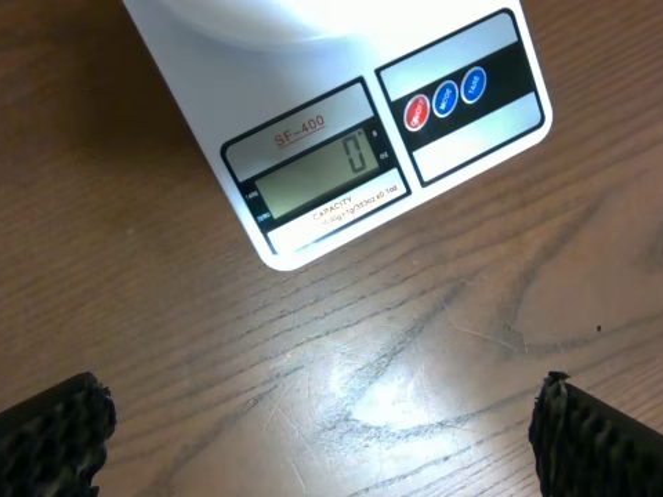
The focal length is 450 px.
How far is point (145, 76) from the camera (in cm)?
19.6
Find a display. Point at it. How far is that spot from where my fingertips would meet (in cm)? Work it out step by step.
Where the fingertips would meet: pixel (324, 408), depth ≈ 9.5 cm
Display: pixel (341, 160), depth ≈ 19.4 cm
Ahead = object depth − fingertip depth = 19.4 − 9.5 = 9.9 cm
Right of the fingertips ≈ 0.7 cm
Down from the fingertips ≈ -7.2 cm
Total distance = √(ahead² + right² + down²) = √(9.9² + 0.7² + (-7.2)²) = 12.3 cm
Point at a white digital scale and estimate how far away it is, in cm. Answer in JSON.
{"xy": [357, 101], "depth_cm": 18.9}
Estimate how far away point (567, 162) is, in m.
0.229
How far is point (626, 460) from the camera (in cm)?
7.1
